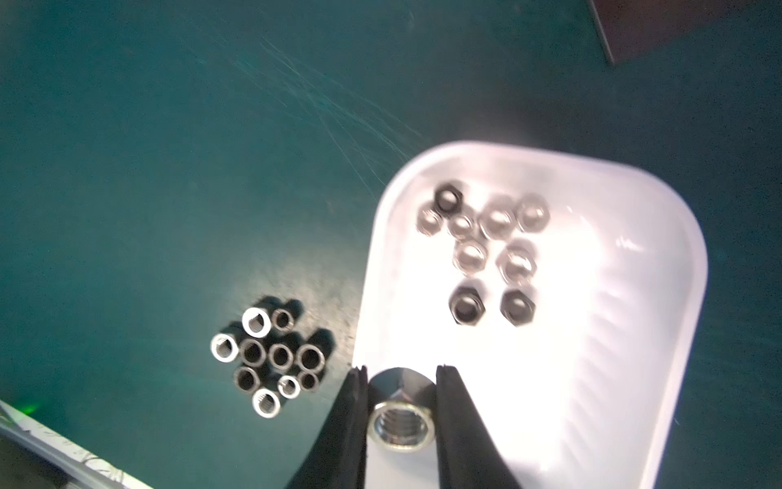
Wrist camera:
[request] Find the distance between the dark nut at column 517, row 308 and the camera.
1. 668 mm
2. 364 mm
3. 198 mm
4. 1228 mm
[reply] 3
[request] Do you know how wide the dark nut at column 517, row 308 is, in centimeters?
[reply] 2.6 cm
